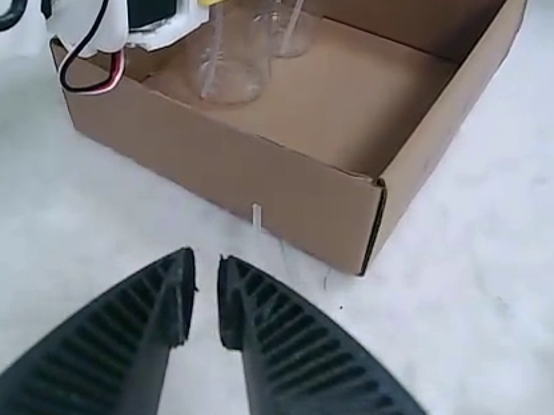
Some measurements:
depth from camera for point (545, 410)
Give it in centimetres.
22.2 centimetres.
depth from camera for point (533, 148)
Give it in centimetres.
31.0 centimetres.
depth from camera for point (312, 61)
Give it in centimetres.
36.0 centimetres.
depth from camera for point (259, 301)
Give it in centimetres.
12.1 centimetres.
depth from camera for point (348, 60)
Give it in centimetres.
36.1 centimetres.
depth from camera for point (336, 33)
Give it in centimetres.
37.9 centimetres.
